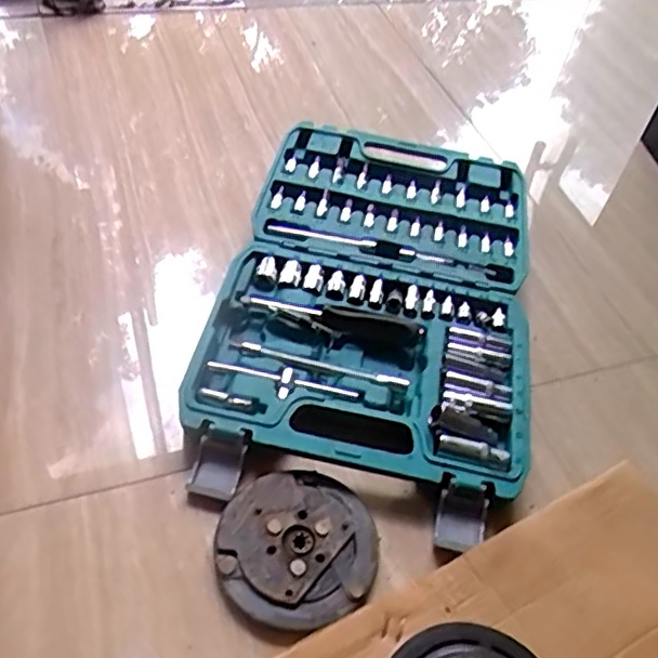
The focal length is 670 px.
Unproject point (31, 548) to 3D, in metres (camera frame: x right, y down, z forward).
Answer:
(-0.184, 0.136, 0.417)

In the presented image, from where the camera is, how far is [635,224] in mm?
680

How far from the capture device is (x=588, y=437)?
51.2 cm

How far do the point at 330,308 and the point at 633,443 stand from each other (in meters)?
0.258

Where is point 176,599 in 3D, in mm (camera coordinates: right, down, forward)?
(-91, 162, 404)

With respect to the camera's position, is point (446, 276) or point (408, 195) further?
point (408, 195)

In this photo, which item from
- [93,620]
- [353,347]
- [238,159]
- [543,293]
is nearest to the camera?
[93,620]

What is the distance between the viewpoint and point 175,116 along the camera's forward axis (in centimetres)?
71.8

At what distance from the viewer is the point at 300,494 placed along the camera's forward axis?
44.1 centimetres

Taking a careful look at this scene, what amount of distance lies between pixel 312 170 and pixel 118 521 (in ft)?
1.192

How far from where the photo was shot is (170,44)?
31.68 inches

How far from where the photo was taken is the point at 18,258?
56.4cm

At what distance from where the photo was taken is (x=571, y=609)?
0.399m

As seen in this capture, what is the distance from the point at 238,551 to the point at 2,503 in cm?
15.7

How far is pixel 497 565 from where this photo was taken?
16.53 inches

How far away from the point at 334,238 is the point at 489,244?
13.8cm

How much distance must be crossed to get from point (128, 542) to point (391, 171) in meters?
0.407

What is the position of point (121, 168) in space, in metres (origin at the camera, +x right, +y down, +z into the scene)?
(-0.202, -0.157, 0.658)

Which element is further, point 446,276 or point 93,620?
point 446,276

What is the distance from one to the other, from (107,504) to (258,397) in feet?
0.394

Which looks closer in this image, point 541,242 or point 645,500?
point 645,500

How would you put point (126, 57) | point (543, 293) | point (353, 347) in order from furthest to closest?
point (126, 57), point (543, 293), point (353, 347)

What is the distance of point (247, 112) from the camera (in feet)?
2.395
